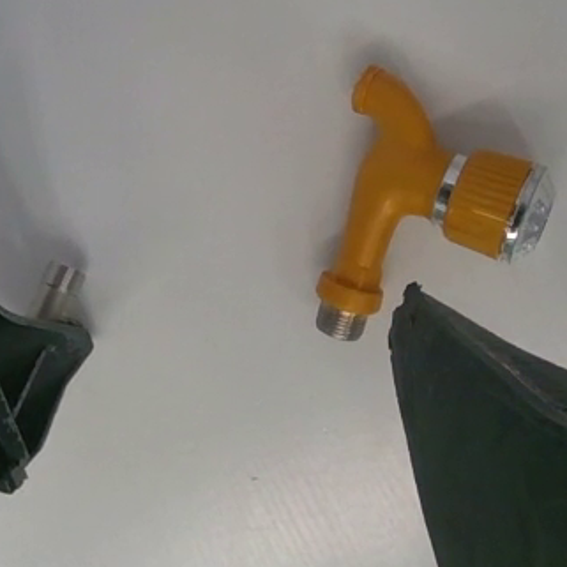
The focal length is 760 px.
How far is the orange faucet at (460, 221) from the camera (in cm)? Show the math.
True size ≈ 7.0 cm
Opposite edges: (351, 201), (538, 236)
Size in the image = √((538 − 351)² + (236 − 201)²) = 190 px
Depth = focal length × true size / size in the image = 760 × 7.0 / 190 = 28.0 cm
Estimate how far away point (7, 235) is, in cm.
38.9
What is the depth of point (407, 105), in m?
0.29
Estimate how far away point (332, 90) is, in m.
0.32
